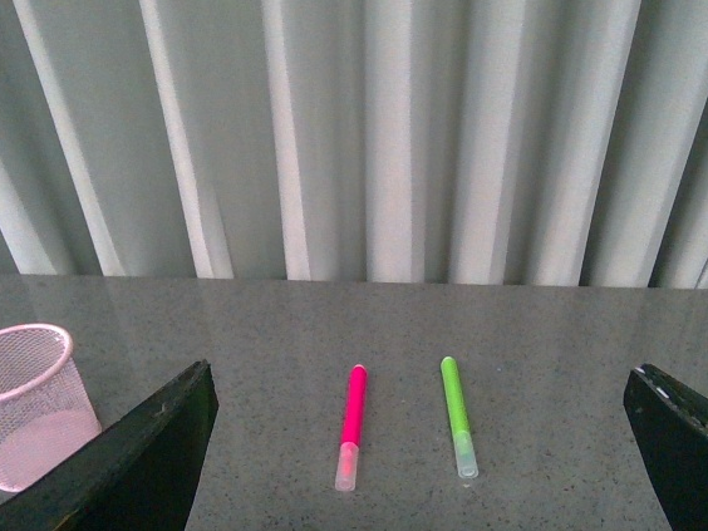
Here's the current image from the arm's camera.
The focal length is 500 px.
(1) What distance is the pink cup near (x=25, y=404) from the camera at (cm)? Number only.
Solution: 34.5
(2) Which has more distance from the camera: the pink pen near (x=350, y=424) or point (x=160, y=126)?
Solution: point (x=160, y=126)
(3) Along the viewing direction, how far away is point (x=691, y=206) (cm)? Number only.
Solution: 58.6
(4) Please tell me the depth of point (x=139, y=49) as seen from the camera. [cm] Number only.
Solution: 57.3
